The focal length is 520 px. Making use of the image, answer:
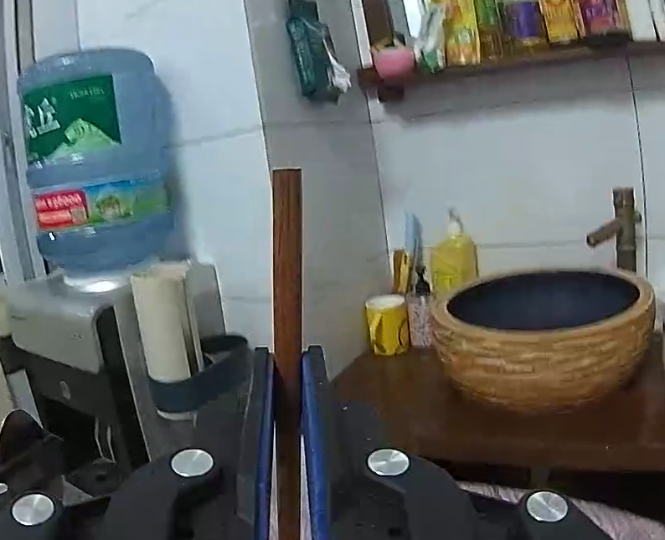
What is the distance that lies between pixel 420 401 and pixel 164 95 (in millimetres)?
720

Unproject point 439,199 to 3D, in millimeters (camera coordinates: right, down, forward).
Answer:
(235, -152, 1109)

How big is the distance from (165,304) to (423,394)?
45.0cm

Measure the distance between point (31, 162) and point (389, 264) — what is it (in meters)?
0.800

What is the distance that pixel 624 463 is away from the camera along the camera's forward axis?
22.56 inches

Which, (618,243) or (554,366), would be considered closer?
(554,366)

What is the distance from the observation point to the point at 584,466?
1.975 feet

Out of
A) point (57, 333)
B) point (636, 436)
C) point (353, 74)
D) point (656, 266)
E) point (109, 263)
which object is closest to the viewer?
point (636, 436)

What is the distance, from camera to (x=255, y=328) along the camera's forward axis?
36.51 inches

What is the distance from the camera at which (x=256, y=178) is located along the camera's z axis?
0.844 m

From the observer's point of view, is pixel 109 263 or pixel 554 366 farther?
pixel 109 263

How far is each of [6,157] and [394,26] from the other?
89.4 cm

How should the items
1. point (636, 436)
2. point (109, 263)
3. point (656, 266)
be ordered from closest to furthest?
point (636, 436) < point (109, 263) < point (656, 266)

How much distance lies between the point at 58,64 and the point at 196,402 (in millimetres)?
594

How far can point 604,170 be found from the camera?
0.916 metres

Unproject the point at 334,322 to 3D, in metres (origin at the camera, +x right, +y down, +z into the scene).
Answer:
(0.005, 0.102, 0.997)

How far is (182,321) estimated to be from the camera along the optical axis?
2.437ft

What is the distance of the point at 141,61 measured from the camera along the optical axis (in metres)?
0.803

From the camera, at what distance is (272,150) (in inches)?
32.94

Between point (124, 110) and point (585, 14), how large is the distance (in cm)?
82.5

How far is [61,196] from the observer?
0.750 m

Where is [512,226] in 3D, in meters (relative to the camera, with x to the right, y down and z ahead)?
(0.381, -0.087, 1.043)
